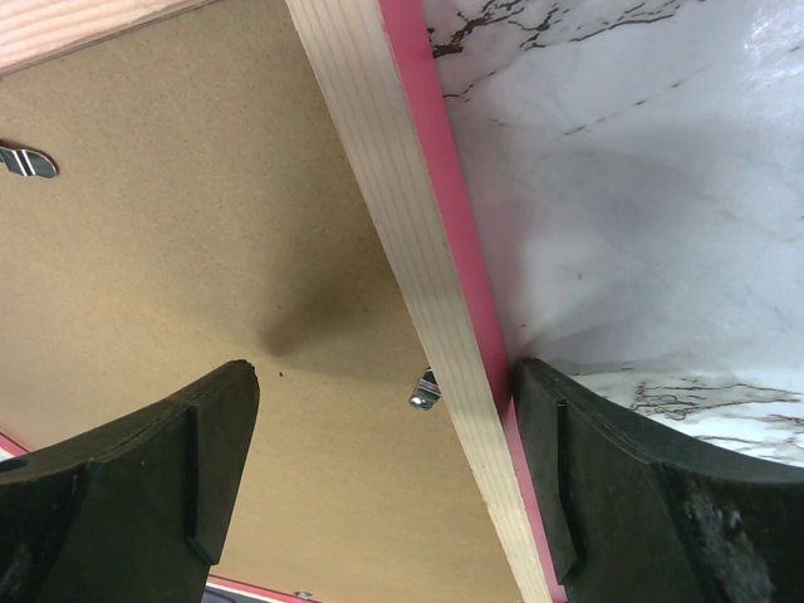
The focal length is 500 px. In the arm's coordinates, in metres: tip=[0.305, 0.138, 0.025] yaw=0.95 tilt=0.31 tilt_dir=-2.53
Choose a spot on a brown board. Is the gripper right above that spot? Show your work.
Brown board: at (202, 235)
Going straight down, the gripper lands at: (389, 359)
Gap right in the image ≈ -0.052 m
Gap up in the image ≈ 0.038 m
Image right, in the arm's axes = (cos(yaw), sin(yaw)) = (cos(0.95), sin(0.95)) = (0.582, 0.813)
Image up, in the arm's axes = (-sin(yaw), cos(yaw)) = (-0.813, 0.582)
Move = gap right × image right + gap up × image up = -0.052 × (0.582, 0.813) + 0.038 × (-0.813, 0.582) = (-0.061, -0.020) m
New position = tip + move = (0.305, 0.138) + (-0.061, -0.020) = (0.244, 0.118) m
Distance to move = √((-0.061)² + (-0.020)²) = 0.064 m
Lined up (within 0.02 m)? 0.064 ≥ 0.02, so no
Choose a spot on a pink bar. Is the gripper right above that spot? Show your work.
Pink bar: at (434, 128)
Going straight down, the gripper lands at: (389, 359)
Gap right in the image ≈ 0.013 m
Gap up in the image ≈ 0.075 m
Image right, in the arm's axes = (cos(yaw), sin(yaw)) = (cos(0.95), sin(0.95)) = (0.582, 0.813)
Image up, in the arm's axes = (-sin(yaw), cos(yaw)) = (-0.813, 0.582)
Move = gap right × image right + gap up × image up = 0.013 × (0.582, 0.813) + 0.075 × (-0.813, 0.582) = (-0.053, 0.054) m
New position = tip + move = (0.305, 0.138) + (-0.053, 0.054) = (0.252, 0.192) m
Distance to move = √((-0.053)² + 0.054²) = 0.076 m
Lined up (within 0.02 m)? 0.076 ≥ 0.02, so no
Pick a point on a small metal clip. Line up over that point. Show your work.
Small metal clip: at (23, 162)
Going straight down, the gripper lands at: (389, 359)
Gap right in the image ≈ -0.101 m
Gap up in the image ≈ 0.054 m
Image right, in the arm's axes = (cos(yaw), sin(yaw)) = (cos(0.95), sin(0.95)) = (0.582, 0.813)
Image up, in the arm's axes = (-sin(yaw), cos(yaw)) = (-0.813, 0.582)
Move = gap right × image right + gap up × image up = -0.101 × (0.582, 0.813) + 0.054 × (-0.813, 0.582) = (-0.103, -0.051) m
New position = tip + move = (0.305, 0.138) + (-0.103, -0.051) = (0.202, 0.087) m
Distance to move = √((-0.103)² + (-0.051)²) = 0.115 m
Lined up to begin with (within 0.02 m)? 0.115 ≥ 0.02, so no
